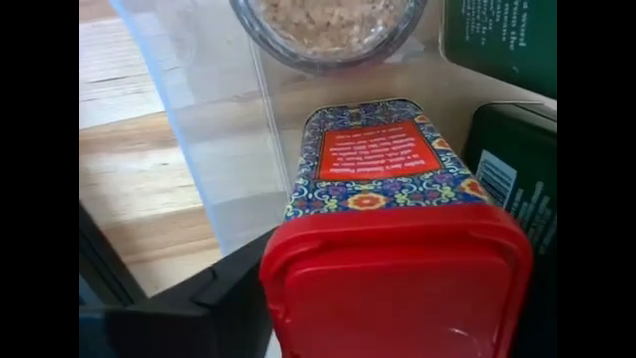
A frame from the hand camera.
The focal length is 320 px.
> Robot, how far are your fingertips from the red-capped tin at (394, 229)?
2.1 inches
